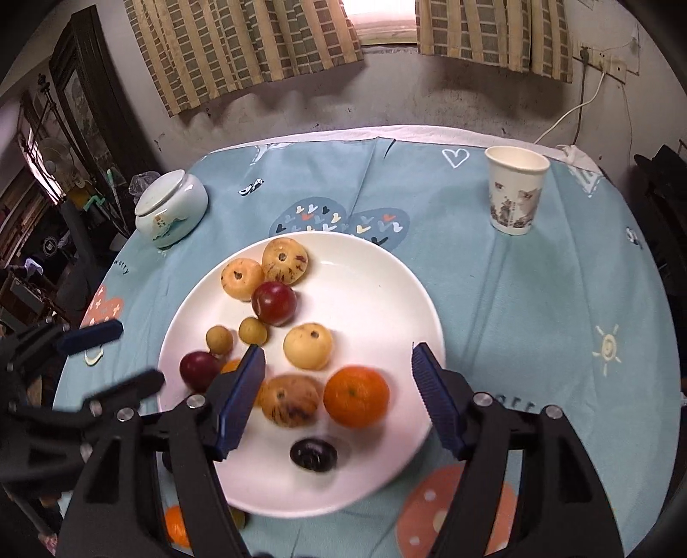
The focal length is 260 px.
Input: hey which is further back, pixel [470, 173] or the cup at [515, 193]
Reply in plain English.
Output: Of pixel [470, 173] and the cup at [515, 193], the one farther from the camera is pixel [470, 173].
Input: how far the cup at [515, 193] from pixel [263, 195]
Report lengths in centimeters. Reply in plain English.
Output: A straight line from the cup at [515, 193] to pixel [263, 195] would be 33.1 cm long.
Input: distance camera pixel [294, 108]
Report lengths in centimeters. Reply in plain English.
Output: Pixel [294, 108] lies at roughly 84.3 cm from the camera.
Input: Could you estimate how far pixel [338, 91] is from the camera? Report lengths in centimeters. Reply in plain English.
Output: The camera sees pixel [338, 91] at a depth of 75.3 cm.
